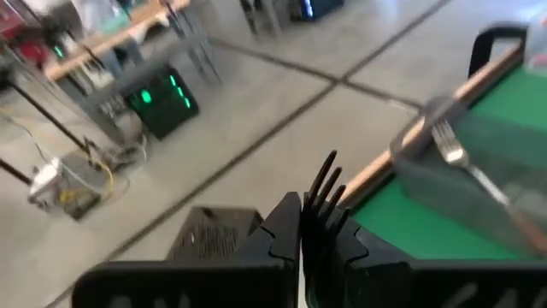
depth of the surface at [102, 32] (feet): 7.2
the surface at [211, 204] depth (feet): 5.6
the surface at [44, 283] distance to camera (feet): 5.7
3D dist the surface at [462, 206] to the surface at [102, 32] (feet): 8.8
